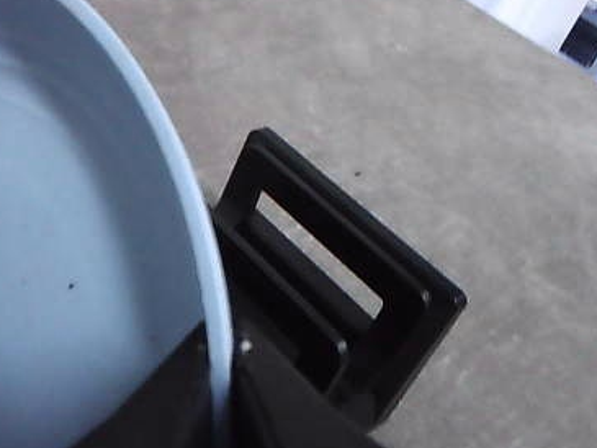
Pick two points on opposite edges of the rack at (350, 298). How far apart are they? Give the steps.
Physical size ≈ 11.6 cm
Opposite edges: (219, 198), (421, 367)
Apparent size = sqrt((421 - 219)^2 + (367 - 198)^2) = 263 px
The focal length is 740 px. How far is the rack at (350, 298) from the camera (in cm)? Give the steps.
Distance = focal length * physical size / apparent size = 740 * 11.6 / 263 = 32.6 cm
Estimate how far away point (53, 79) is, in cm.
15.5
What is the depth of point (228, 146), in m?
0.456
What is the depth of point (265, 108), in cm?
50.3
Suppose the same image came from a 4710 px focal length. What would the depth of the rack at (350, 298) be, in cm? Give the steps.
Distance = focal length * physical size / apparent size = 4710 * 11.6 / 263 = 207.7 cm
